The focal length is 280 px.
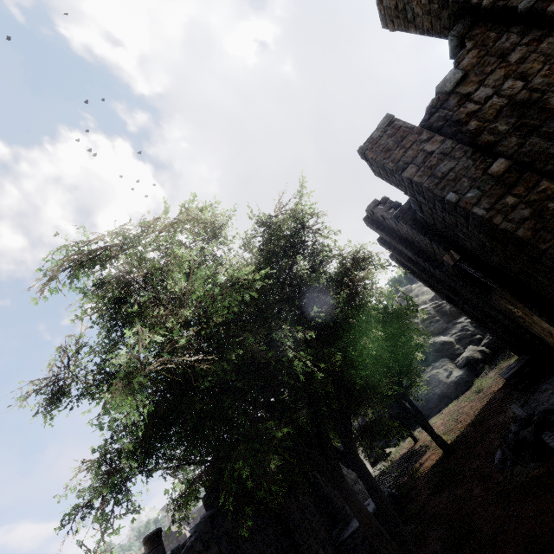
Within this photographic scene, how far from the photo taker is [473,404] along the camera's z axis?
20578 millimetres

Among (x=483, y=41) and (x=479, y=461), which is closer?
(x=483, y=41)

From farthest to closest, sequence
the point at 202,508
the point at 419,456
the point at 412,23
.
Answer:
the point at 202,508 > the point at 419,456 > the point at 412,23

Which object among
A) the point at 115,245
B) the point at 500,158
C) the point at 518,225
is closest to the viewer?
the point at 115,245

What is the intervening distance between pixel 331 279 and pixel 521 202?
5793mm

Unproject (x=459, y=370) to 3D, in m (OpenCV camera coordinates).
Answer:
(18.47, 9.43, 28.08)

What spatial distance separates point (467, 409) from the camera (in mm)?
20453

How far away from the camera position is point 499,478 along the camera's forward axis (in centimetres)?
1043

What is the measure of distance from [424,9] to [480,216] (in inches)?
298

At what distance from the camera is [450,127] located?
7.46m

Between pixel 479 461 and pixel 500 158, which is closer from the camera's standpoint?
pixel 500 158

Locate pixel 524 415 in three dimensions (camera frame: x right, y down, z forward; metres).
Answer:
(11.10, 6.24, 12.45)

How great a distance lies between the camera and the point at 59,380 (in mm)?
9492

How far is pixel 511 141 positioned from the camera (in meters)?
6.65

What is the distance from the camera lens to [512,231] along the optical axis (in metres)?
6.04

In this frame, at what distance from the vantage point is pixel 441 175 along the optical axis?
23.1 ft

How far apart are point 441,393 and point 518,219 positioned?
90.5 ft

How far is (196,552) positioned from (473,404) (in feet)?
72.6

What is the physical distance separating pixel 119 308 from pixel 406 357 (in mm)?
18692

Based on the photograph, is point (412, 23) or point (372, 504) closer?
point (412, 23)

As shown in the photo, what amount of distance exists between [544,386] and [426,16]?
17.4 m

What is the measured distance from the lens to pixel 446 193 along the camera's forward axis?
6.89 m

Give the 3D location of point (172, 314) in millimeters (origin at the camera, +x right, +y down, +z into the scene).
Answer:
(-1978, 714, 5254)
